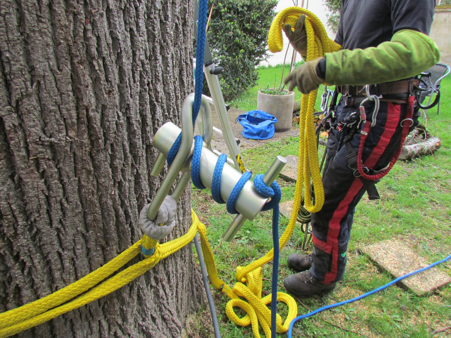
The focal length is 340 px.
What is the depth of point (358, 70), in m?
1.065
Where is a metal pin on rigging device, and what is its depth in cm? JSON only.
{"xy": [267, 181], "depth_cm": 74.2}
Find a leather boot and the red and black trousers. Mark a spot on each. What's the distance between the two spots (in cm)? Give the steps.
Leather boot: pixel (305, 285), depth: about 169.5 cm
Red and black trousers: pixel (349, 184), depth: about 149.9 cm
Difference across the image: about 52.5 cm
Depth difference = 169.5 - 149.9 = 19.6 cm
Straight-line distance = sqrt(difference across the image^2 + depth difference^2) = sqrt(52.5^2 + 19.6^2) = 56.0 cm
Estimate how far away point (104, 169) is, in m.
0.931
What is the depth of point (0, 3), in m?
0.726
